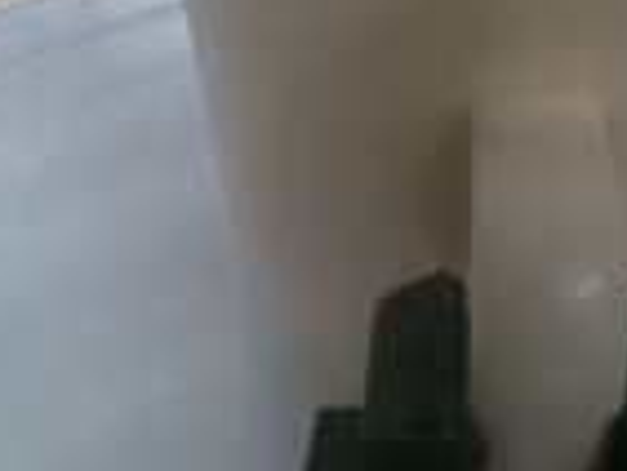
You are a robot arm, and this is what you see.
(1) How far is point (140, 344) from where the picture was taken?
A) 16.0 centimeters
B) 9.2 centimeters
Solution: A) 16.0 centimeters
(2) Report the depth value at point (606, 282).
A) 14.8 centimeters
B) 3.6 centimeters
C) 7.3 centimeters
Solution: C) 7.3 centimeters
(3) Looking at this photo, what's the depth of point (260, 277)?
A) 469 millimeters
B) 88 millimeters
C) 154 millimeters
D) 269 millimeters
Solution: C) 154 millimeters
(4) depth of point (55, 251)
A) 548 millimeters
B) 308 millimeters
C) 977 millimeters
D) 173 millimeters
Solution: D) 173 millimeters
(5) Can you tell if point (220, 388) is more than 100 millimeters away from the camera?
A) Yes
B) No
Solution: A) Yes
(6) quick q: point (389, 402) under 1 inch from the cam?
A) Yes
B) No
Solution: B) No
